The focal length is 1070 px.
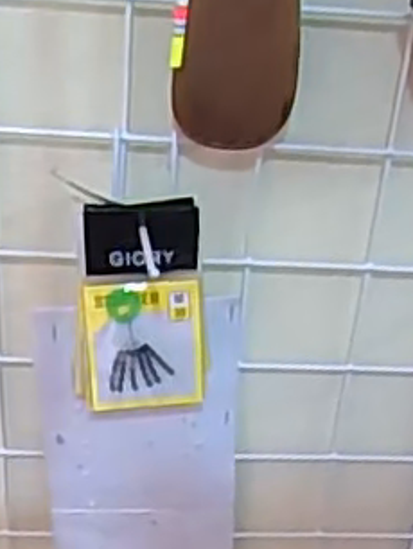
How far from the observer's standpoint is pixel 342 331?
53.3 cm

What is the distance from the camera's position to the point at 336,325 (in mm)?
531

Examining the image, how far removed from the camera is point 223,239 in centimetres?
51.1

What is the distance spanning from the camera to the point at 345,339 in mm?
534

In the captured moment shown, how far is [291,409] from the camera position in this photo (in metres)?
0.559

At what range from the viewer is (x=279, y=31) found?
1.417 ft

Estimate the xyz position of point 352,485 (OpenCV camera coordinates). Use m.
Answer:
(0.081, 0.117, 0.583)

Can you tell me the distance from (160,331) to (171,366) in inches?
0.72

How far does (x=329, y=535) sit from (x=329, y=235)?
189mm

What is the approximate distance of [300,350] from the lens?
0.533 meters

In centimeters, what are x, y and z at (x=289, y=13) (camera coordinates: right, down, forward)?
(3.3, -10.2, 43.0)

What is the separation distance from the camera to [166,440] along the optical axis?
0.541 metres

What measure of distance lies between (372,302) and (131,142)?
0.469 feet

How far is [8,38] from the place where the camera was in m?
0.453

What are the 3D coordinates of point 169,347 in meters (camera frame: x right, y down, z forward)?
(-0.016, 0.033, 0.480)
